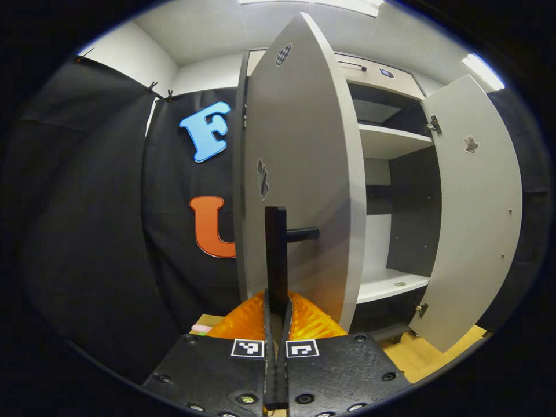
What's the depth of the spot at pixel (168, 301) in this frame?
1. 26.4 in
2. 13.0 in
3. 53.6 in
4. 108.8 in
1. 26.4 in
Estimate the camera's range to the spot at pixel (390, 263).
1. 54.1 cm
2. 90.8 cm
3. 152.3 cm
1. 54.1 cm
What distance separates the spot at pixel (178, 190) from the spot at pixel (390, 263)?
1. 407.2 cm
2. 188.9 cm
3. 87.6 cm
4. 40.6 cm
3. 87.6 cm
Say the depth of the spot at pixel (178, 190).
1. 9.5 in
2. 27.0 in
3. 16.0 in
2. 27.0 in
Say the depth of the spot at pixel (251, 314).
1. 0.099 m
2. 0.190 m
1. 0.099 m
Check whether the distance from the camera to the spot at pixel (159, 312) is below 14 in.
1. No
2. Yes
1. No
